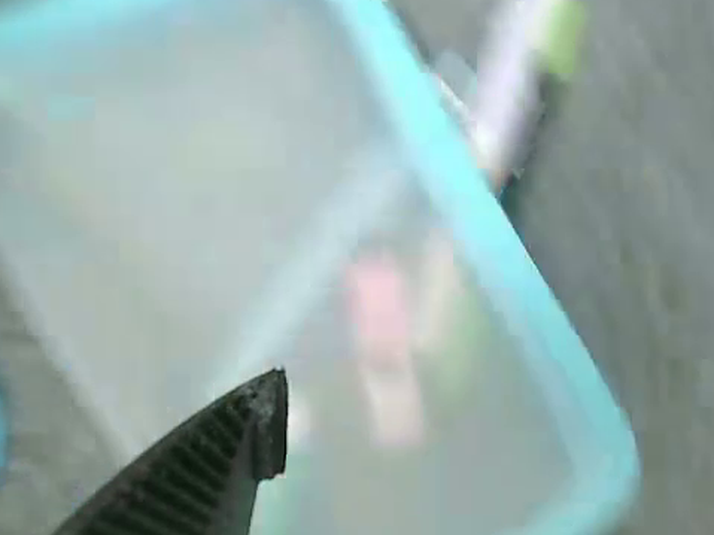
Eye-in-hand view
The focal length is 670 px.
Estimate the camera's range to the point at <705, 246>.
=> It's 0.241 m away.
What's the camera depth reading for the point at <288, 337>?
=> I'd estimate 0.215 m.
How far does the camera sit from the pouch seen at <303, 273>?
=> Somewhere near 0.214 m.
Checking: how far is the point at <61, 288> from my camera right now?
=> 0.202 m or so.
Tell me the distance from the viewpoint to the point at <245, 33>.
=> Maybe 0.208 m.
What's the camera's distance to the point at <231, 251>?
=> That's 0.210 m.
Need depth of the point at <188, 103> from the camera.
=> 0.206 m from the camera.
Tell me how far into the scene the point at <243, 127> sits, measured from the camera.
=> I'd say 0.209 m.
